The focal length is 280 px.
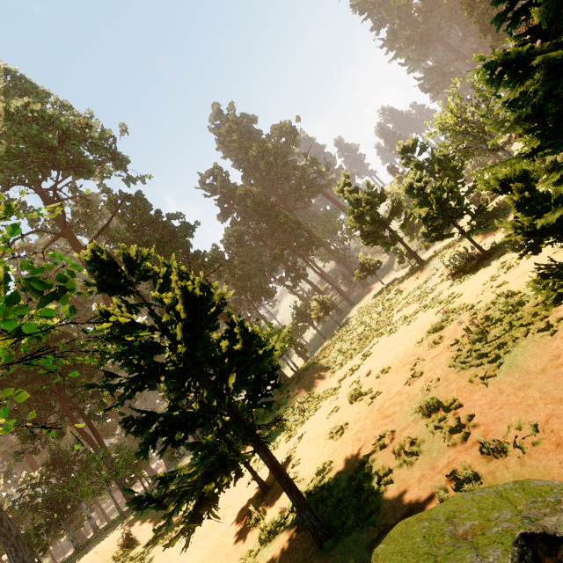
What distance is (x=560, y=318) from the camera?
6.51 m

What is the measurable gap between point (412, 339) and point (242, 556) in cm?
1031

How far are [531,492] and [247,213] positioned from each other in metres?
51.5

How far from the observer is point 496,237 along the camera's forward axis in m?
16.8

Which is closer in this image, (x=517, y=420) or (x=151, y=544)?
(x=517, y=420)

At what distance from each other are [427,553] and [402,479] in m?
3.53

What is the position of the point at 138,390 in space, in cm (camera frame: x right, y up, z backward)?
(-341, -259, -672)

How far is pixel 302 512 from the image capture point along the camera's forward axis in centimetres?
621

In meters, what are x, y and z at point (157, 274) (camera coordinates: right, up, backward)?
(-3.28, 0.20, -7.46)

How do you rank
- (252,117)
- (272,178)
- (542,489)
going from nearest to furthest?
(542,489) → (272,178) → (252,117)

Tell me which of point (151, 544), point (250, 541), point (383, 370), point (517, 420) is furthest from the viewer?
point (151, 544)

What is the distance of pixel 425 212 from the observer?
14945 mm

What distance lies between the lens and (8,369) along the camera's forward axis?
6.49 meters

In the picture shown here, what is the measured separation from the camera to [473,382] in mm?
7047

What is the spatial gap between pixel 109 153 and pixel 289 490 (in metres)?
36.4

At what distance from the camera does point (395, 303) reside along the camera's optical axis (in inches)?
901

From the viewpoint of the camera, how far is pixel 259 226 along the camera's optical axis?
5525 cm

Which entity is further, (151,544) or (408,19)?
(408,19)

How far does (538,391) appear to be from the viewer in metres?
5.31

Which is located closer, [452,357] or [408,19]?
[452,357]

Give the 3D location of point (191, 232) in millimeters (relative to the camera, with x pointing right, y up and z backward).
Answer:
(-11101, 6011, -34656)

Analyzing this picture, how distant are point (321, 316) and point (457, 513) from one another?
111 feet

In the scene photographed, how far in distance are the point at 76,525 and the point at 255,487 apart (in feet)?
102
